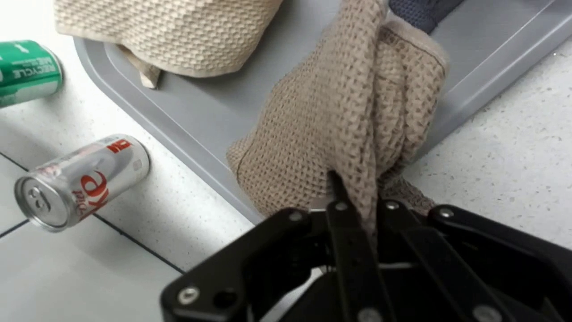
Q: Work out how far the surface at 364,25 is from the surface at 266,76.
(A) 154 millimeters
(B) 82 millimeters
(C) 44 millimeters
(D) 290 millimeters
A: (A) 154 millimeters
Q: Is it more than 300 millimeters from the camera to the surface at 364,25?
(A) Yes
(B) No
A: (B) No
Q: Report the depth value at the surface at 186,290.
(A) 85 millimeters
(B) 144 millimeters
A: (A) 85 millimeters
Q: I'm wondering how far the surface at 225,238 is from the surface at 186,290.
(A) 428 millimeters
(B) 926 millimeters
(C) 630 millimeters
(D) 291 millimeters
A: (D) 291 millimeters
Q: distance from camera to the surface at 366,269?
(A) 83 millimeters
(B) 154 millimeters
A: (A) 83 millimeters
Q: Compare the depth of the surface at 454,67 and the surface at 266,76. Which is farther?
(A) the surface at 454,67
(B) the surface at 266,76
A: (B) the surface at 266,76
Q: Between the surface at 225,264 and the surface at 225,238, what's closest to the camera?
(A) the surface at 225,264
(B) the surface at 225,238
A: (A) the surface at 225,264
